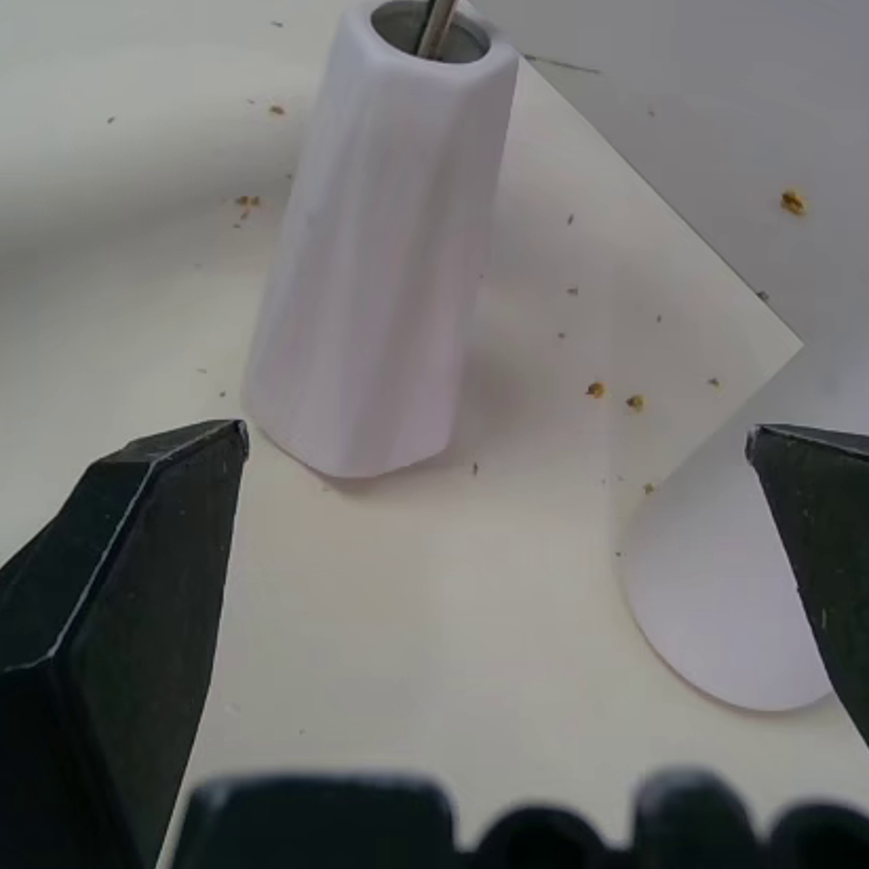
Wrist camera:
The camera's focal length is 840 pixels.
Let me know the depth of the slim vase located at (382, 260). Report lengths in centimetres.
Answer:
21.8
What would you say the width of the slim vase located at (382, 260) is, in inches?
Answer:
2.2
